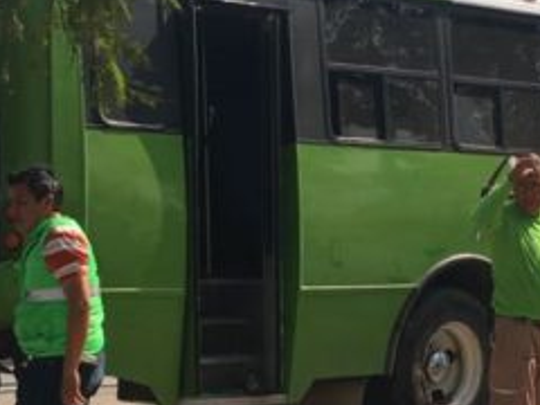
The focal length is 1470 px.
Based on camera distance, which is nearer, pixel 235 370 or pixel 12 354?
pixel 12 354

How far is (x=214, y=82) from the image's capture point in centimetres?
941

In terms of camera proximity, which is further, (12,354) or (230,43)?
(230,43)

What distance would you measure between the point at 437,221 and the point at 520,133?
3.87 feet

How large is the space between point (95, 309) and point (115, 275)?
177 centimetres

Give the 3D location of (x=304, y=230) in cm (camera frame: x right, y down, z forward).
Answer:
(21, 17, 895)

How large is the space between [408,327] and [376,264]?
53 centimetres

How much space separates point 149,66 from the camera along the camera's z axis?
8398 mm

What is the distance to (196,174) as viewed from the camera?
853 centimetres

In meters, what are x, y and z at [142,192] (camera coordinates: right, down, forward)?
(-0.69, -0.05, 8.19)

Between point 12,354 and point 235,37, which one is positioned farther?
point 235,37

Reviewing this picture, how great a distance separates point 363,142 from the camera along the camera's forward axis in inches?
370

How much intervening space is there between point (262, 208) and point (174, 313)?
3.59ft

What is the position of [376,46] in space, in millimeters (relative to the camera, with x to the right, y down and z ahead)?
(695, -1010, 9591)

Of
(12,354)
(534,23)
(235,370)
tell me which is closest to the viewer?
(12,354)

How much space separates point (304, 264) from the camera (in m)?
8.95

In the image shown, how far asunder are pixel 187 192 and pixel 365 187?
1.42m

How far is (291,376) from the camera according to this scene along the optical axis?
29.3 ft

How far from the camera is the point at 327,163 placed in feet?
30.0

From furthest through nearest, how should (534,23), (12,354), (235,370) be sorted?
(534,23) > (235,370) > (12,354)

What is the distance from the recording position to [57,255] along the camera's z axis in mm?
5932

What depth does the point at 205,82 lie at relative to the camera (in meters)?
9.15

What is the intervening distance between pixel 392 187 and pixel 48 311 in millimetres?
3880
